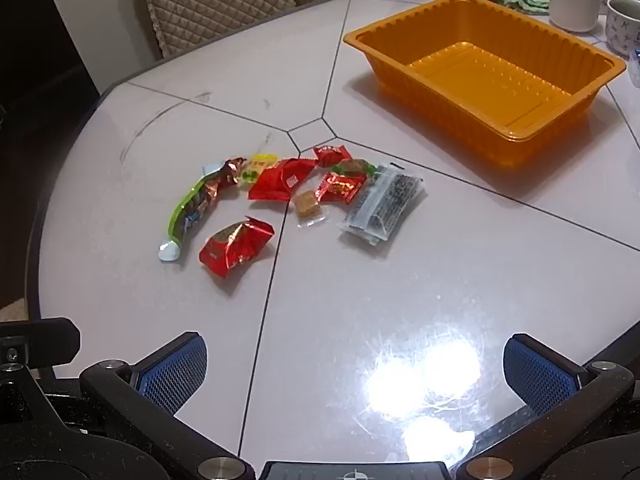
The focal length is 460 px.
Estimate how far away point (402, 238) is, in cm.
40.7
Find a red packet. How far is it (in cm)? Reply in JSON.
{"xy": [238, 241], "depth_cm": 39.4}
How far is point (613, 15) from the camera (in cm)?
51.9
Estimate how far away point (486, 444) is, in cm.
28.3
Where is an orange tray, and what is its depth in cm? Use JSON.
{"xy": [489, 73], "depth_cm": 55.1}
